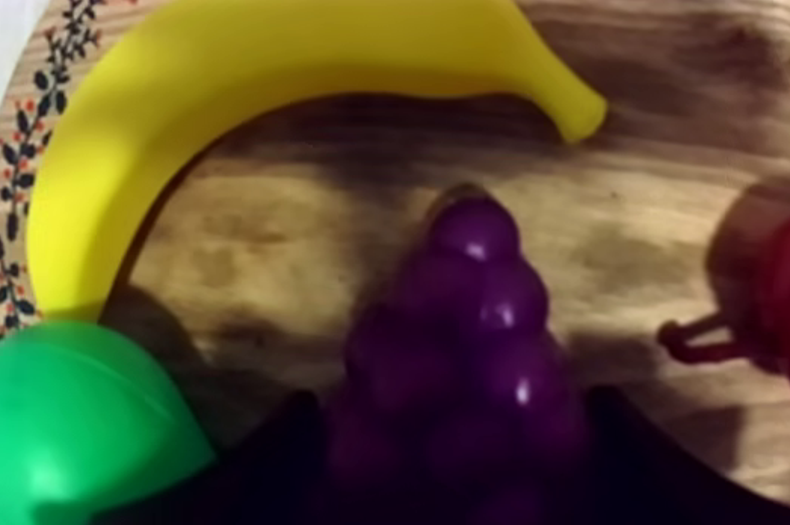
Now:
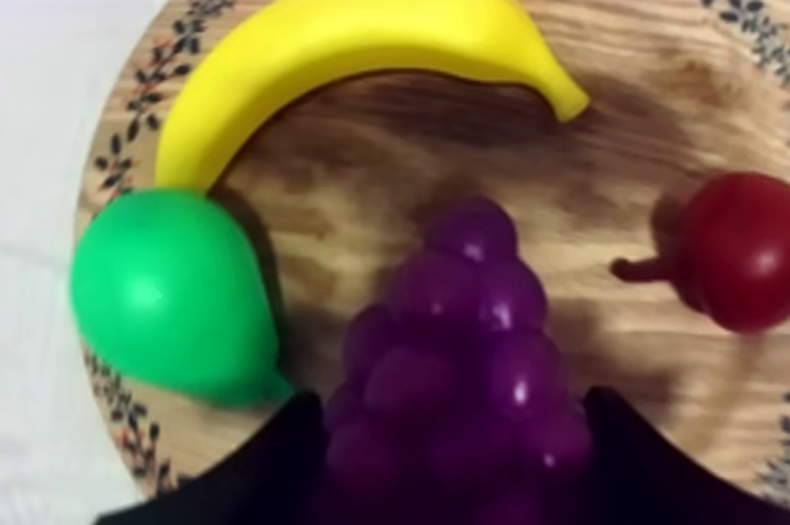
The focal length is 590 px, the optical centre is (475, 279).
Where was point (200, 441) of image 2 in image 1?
out of view
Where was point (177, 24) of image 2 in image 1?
[38, 77]
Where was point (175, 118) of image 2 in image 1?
[36, 222]
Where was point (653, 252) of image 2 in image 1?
[712, 306]
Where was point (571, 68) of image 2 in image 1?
[573, 57]
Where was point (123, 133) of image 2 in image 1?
[2, 231]
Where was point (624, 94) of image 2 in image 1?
[653, 87]
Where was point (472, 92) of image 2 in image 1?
[434, 111]
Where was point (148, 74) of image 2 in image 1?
[16, 150]
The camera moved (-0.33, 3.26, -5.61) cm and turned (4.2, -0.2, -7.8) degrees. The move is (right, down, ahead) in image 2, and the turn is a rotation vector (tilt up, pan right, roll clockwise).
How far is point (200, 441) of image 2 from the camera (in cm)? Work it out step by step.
Match in image 1: out of view, so can't triangulate
Depth: about 19.5 cm
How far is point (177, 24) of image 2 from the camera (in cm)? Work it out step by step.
Match in image 1: (38, 77)
Lens distortion: too large to triangulate
Depth: about 19.0 cm
